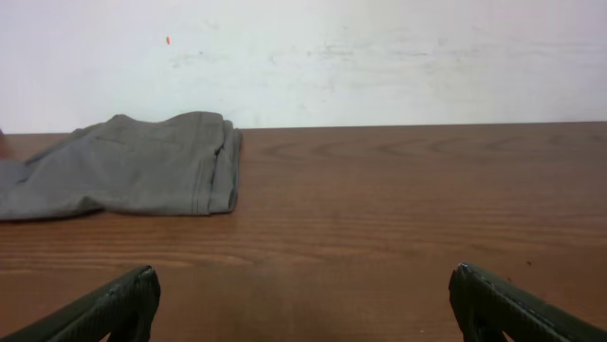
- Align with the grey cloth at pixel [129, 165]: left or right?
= left
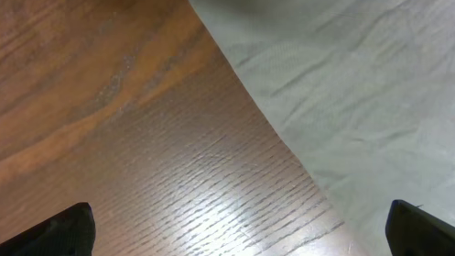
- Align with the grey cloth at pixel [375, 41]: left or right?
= right
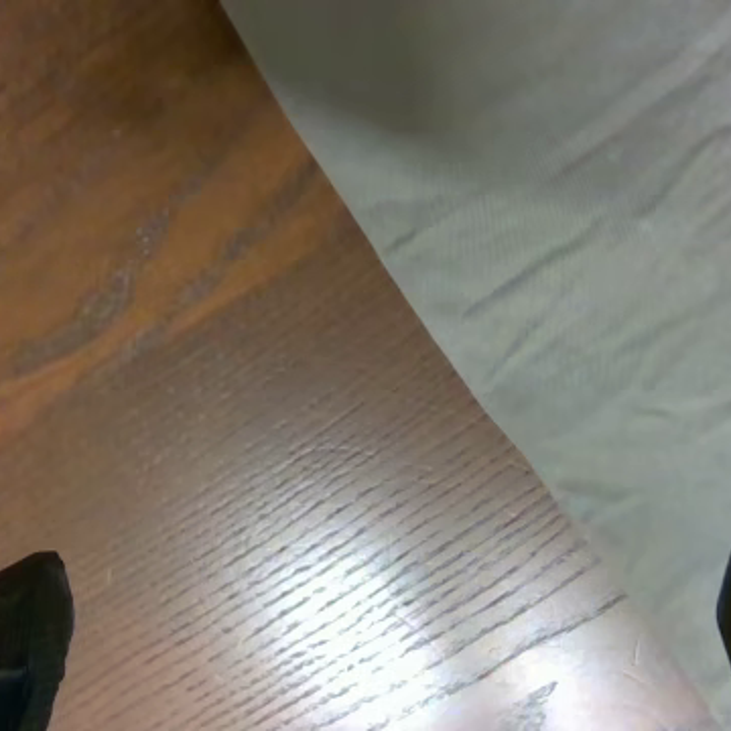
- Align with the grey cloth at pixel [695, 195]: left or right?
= right
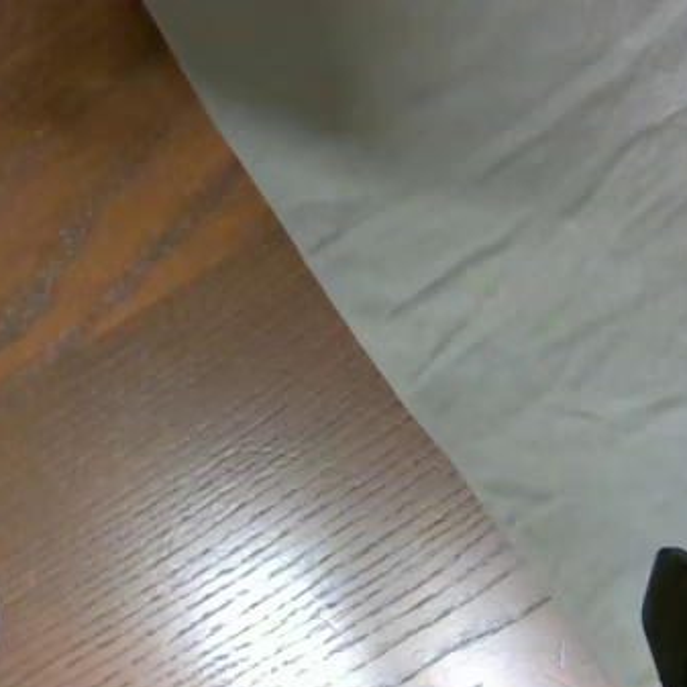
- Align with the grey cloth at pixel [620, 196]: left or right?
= right
